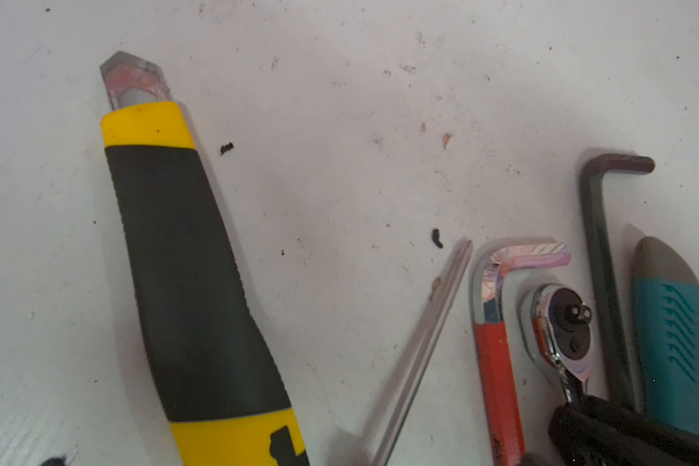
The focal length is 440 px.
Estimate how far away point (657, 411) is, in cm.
19.9
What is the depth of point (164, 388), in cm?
13.7
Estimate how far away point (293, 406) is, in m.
0.16
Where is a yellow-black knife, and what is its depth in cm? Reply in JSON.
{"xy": [197, 311], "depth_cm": 14.2}
